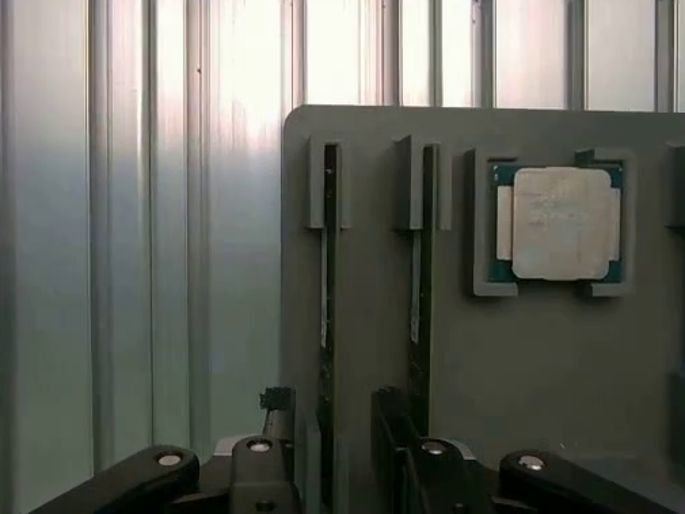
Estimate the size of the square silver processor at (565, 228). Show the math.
Actual size ≈ 4.3 cm
Endpoints: (565, 167), (565, 280)
Size in the image = 280 - 167 = 113 px
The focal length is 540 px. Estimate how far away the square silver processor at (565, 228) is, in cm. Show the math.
Depth = focal length · actual size / size in the image = 540 · 4.3 / 113 = 20.5 cm
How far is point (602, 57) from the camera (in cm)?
22.5
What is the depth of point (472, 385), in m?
0.22
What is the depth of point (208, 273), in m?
0.22
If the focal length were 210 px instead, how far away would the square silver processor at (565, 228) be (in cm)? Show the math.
Depth = focal length · actual size / size in the image = 210 · 4.3 / 113 = 8.0 cm
